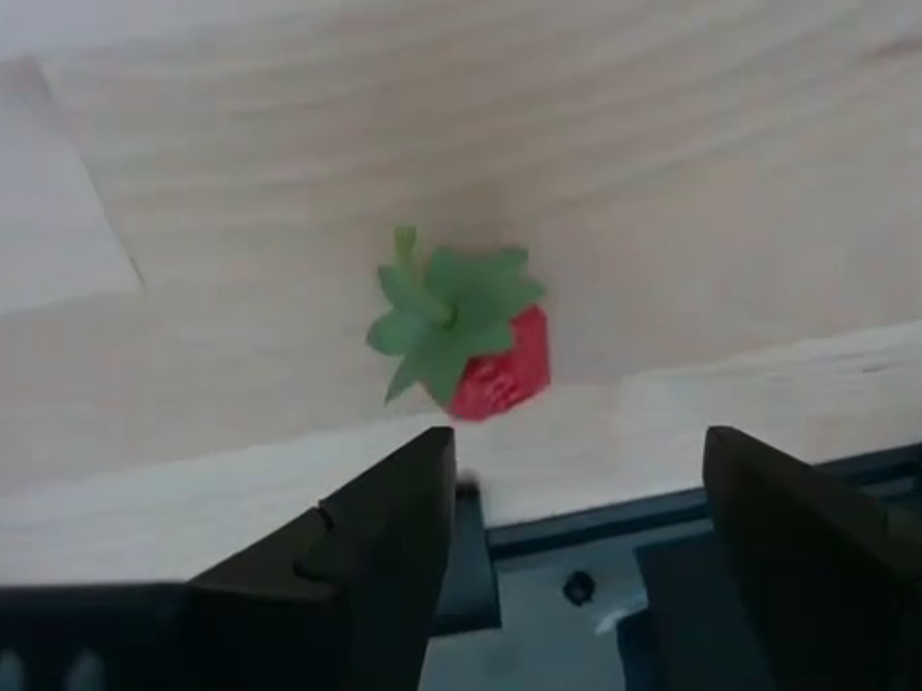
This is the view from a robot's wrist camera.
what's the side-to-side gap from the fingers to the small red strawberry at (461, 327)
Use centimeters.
2.4 cm left.

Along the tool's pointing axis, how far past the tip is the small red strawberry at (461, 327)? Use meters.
Approx. 0.022 m.

